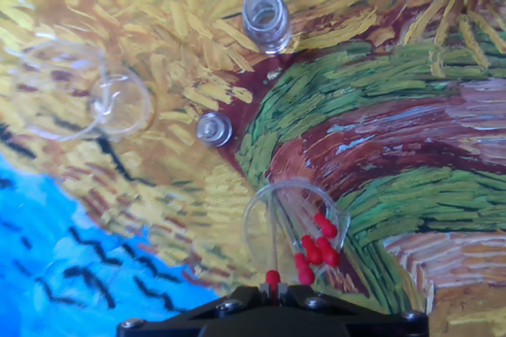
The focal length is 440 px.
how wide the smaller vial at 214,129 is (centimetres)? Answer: 3.9
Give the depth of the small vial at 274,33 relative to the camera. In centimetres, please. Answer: 44.0
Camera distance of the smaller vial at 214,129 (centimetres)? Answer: 47.7
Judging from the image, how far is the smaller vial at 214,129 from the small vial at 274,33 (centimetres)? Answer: 12.0
